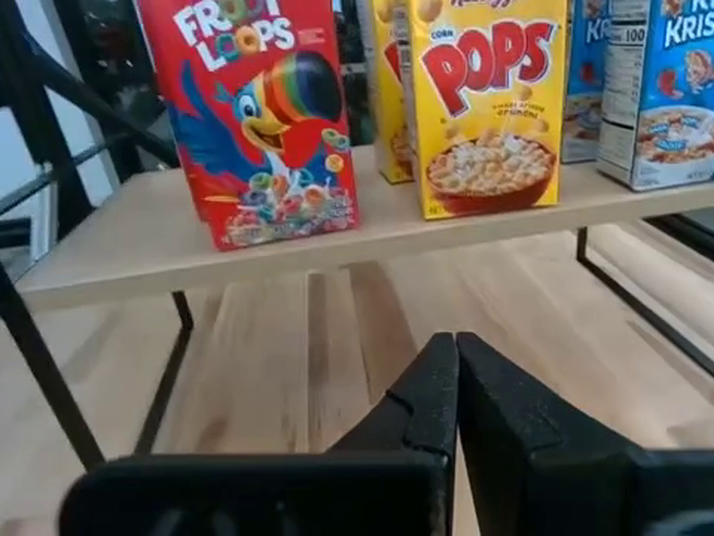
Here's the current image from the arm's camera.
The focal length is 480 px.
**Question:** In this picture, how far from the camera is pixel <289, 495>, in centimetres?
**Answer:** 3.5 centimetres.

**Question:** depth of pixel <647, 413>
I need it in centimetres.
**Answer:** 29.9 centimetres.

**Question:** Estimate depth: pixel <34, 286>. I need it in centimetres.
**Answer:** 24.2 centimetres.

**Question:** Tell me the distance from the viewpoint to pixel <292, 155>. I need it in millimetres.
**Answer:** 232 millimetres.

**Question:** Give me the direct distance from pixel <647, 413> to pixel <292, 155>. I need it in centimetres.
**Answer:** 27.7 centimetres.

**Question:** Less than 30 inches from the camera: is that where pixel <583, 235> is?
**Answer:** Yes.

